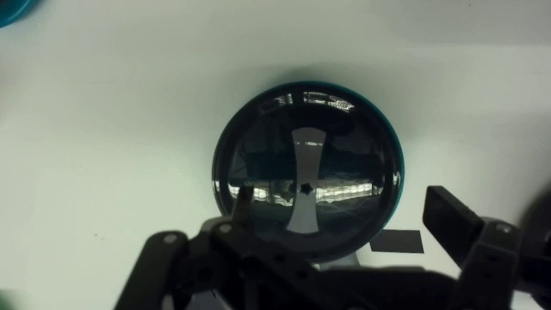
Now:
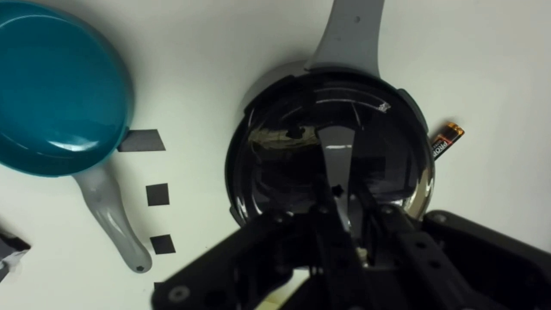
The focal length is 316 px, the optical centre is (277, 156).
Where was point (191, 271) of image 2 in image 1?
on the gripper
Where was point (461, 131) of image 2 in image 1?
out of view
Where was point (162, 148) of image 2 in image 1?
[419, 250]
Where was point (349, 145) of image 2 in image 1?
moved
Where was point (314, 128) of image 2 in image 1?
moved
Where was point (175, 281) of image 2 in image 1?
on the gripper
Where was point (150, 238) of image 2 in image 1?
out of view
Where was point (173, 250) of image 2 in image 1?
out of view
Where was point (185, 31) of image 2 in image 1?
[476, 133]
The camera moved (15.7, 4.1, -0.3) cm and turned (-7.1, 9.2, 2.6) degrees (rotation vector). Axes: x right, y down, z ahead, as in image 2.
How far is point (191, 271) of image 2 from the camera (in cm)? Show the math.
Match in image 1: it moves with the camera, so can't triangulate
Estimated depth ≈ 9.3 cm
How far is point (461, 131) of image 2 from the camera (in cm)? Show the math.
Match in image 1: out of view, so can't triangulate
Estimated depth ≈ 25.0 cm
